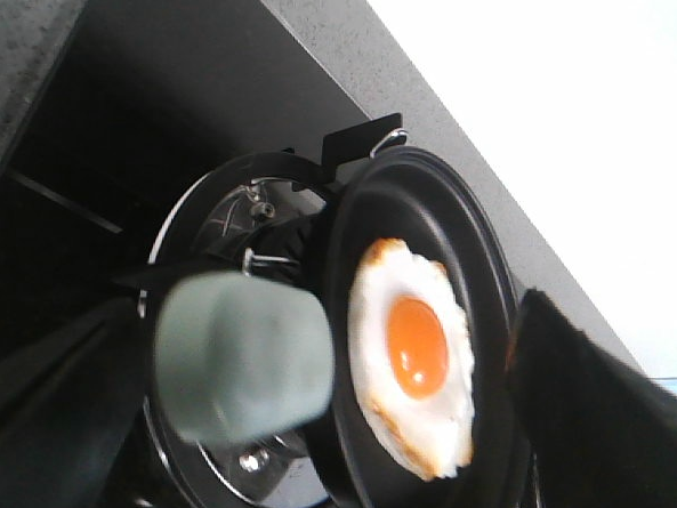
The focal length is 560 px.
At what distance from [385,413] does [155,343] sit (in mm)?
137

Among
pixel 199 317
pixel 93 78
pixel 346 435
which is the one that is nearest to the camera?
pixel 199 317

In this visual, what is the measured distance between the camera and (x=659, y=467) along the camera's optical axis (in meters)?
0.07

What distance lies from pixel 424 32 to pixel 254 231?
0.27 meters

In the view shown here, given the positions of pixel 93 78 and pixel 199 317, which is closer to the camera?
pixel 199 317

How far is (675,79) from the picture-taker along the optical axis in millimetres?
440

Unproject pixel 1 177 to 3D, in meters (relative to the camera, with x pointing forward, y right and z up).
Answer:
(0.188, -0.112, 0.026)

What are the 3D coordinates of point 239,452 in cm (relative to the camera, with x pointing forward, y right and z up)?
(23.5, -4.0, -8.0)

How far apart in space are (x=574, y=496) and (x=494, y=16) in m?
0.40

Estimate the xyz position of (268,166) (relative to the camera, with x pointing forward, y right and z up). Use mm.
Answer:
(270, -34, 43)

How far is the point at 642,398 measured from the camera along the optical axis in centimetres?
7.4

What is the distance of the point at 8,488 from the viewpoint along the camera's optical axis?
0.226 feet

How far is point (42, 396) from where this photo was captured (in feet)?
0.24

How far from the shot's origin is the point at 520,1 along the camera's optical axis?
15.76 inches

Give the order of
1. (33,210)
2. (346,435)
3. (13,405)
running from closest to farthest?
(13,405) < (346,435) < (33,210)

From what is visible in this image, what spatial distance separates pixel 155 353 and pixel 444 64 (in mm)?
430

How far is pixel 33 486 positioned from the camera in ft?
0.24

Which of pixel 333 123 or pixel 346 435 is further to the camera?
pixel 333 123

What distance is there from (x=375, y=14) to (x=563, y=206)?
332mm

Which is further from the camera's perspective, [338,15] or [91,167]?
[338,15]

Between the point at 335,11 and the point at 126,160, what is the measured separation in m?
0.22

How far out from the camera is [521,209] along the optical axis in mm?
651

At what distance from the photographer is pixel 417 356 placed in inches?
9.26
